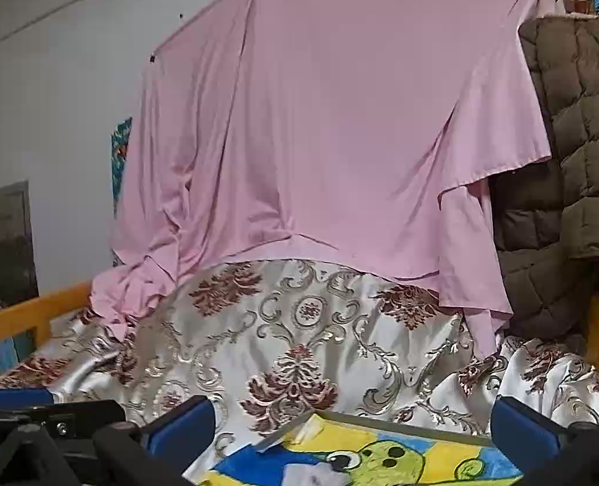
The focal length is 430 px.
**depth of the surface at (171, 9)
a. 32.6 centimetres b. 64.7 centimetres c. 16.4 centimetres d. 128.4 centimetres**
d

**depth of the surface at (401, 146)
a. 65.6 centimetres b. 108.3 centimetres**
b

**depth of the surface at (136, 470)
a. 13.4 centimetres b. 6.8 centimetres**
b

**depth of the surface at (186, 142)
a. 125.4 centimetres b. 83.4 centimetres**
a

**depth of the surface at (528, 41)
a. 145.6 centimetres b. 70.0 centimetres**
b

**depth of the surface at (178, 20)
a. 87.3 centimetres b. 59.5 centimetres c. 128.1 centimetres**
c

